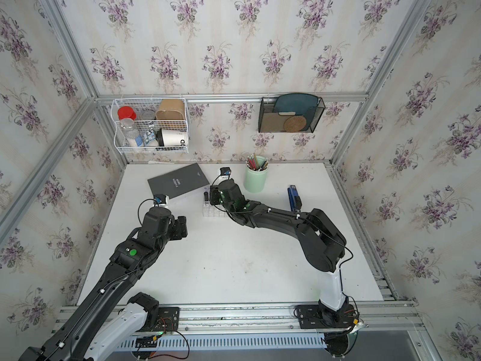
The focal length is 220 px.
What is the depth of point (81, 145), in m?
0.906
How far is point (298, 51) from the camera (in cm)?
85.7
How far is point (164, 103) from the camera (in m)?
0.932
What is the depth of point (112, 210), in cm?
103.5
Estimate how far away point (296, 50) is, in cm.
85.5
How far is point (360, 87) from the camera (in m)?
0.960
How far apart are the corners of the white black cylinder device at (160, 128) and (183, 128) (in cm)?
9.7
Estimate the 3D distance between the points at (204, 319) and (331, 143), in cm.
104.2
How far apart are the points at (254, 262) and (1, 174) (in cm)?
83.8
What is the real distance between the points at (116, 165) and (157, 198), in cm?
68.3
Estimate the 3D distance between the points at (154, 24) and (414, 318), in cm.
137.1
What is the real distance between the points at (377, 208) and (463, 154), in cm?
38.1
